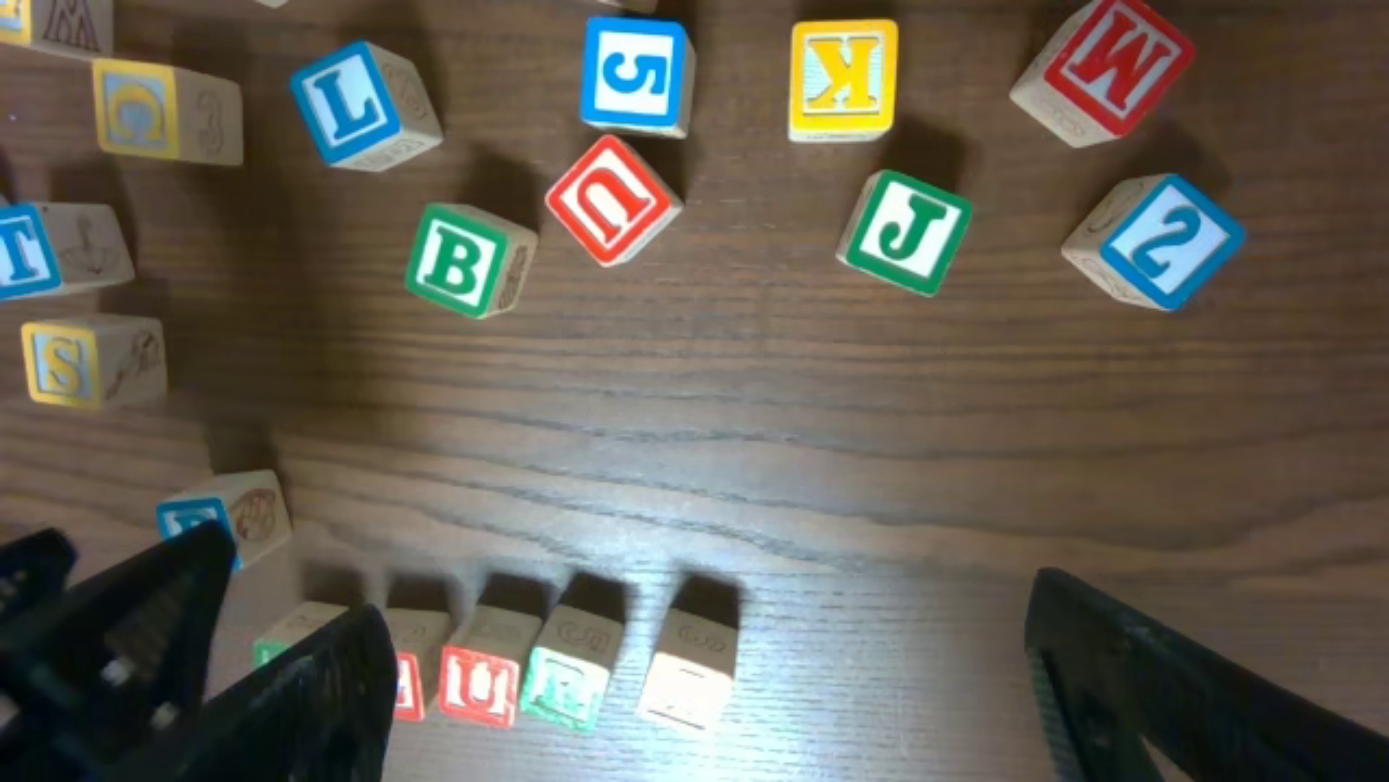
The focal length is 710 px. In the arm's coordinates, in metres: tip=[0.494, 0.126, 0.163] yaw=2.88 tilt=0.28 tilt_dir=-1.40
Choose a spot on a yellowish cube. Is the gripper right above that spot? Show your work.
Yellowish cube: pixel (840, 51)
Where the gripper would land: (746, 405)
Error right in the picture ≈ 0.027 m
Error up in the picture ≈ 0.112 m
Picture right, in the arm's axes = (cos(yaw), sin(yaw)) = (cos(2.88), sin(2.88)) = (-0.966, 0.259)
Picture up, in the arm's axes = (-sin(yaw), cos(yaw)) = (-0.259, -0.966)
Move = error right × picture right + error up × picture up = 0.027 × (-0.966, 0.259) + 0.112 × (-0.259, -0.966) = (-0.055, -0.101) m
Goal = tip + move = (0.494, 0.126) + (-0.055, -0.101) = (0.439, 0.025) m
Length of the move = √((-0.055)² + (-0.101)²) = 0.115 m
Lined up (within 0.02 m)? 0.115 ≥ 0.02, so no
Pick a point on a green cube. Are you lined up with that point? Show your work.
Green cube: pixel (908, 224)
Where the gripper would land: (746, 405)
Error right in the picture ≈ 0.049 m
Error up in the picture ≈ 0.063 m
Picture right, in the arm's axes = (cos(yaw), sin(yaw)) = (cos(2.88), sin(2.88)) = (-0.966, 0.259)
Picture up, in the arm's axes = (-sin(yaw), cos(yaw)) = (-0.259, -0.966)
Move = error right × picture right + error up × picture up = 0.049 × (-0.966, 0.259) + 0.063 × (-0.259, -0.966) = (-0.064, -0.048) m
Goal = tip + move = (0.494, 0.126) + (-0.064, -0.048) = (0.430, 0.078) m
Length of the move = √((-0.064)² + (-0.048)²) = 0.080 m
Lined up (within 0.02 m)? 0.080 ≥ 0.02, so no
